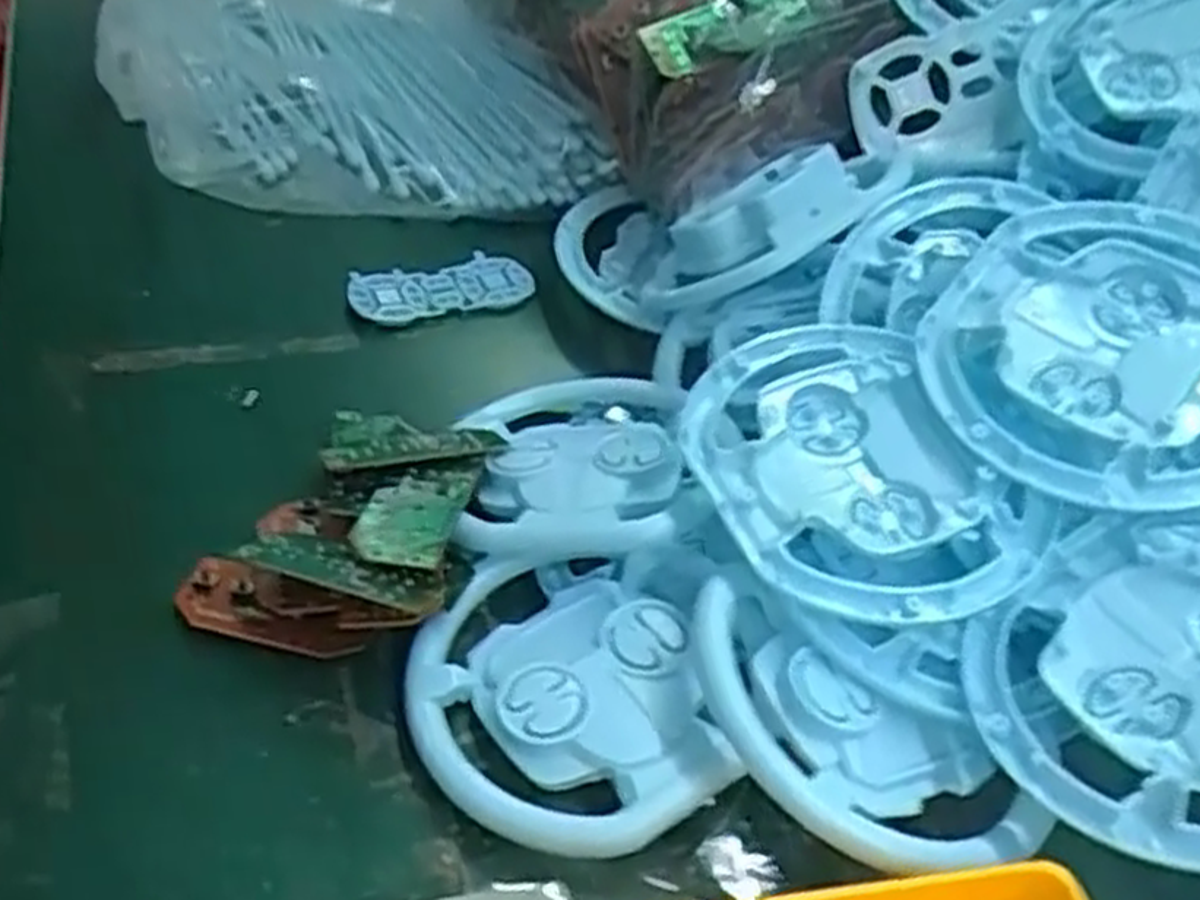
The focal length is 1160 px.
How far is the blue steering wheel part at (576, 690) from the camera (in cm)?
32.7
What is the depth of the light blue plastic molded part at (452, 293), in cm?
47.3
